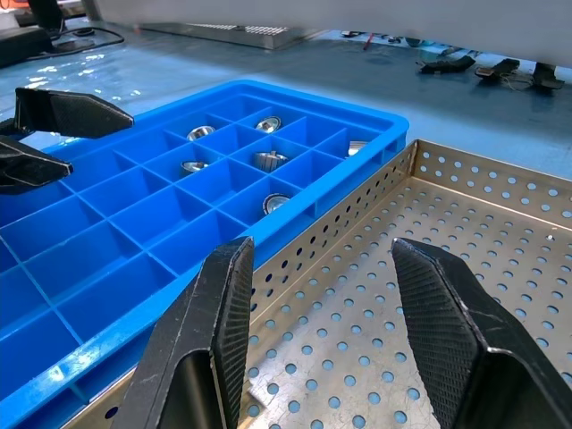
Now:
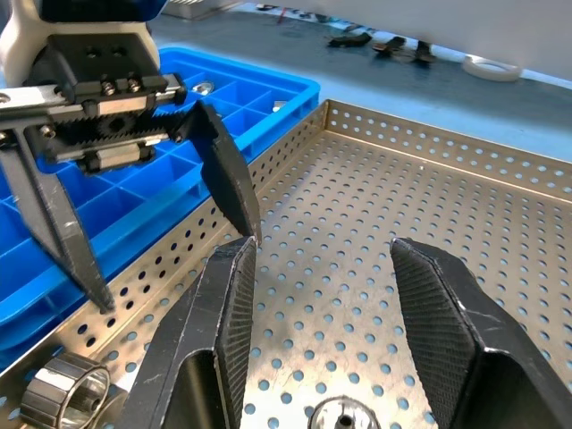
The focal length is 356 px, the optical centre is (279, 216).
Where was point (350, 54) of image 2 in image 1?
[447, 82]
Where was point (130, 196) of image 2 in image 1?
[157, 262]
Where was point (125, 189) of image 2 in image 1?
[153, 254]
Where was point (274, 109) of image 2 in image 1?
[350, 152]
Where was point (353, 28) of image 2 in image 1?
[451, 51]
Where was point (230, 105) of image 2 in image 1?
[297, 145]
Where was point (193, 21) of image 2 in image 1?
[275, 52]
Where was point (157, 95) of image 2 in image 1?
moved
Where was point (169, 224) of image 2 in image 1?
hidden
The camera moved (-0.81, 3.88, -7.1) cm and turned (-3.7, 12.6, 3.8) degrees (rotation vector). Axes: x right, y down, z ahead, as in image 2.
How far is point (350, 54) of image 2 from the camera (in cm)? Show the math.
Same point in image 1: (447, 82)
Lens distortion: small
Corrected for the turn = (447, 82) rotated by (3.7, -12.6, -3.8) degrees = (353, 58)
Disparity in y = 58 - 54 = 4 px, too small to triangulate
Estimated depth ≈ 68.7 cm
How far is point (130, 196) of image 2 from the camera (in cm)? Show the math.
Same point in image 1: (157, 262)
Lens distortion: small
Corrected for the turn = (157, 262) rotated by (3.7, -12.6, -3.8) degrees = (65, 254)
Disparity in x = 65 - 130 = -65 px
Pixels from centre = 65 - 279 = -214 px
Depth = (focal length × move right - pixels from centre × move ahead) / disparity = (356 × (-0.81) - (-214) × (-7.1)) / (-65) = (-288.36 - 1519.4) / (-65) = -1807.76 / (-65) = 27.8 cm
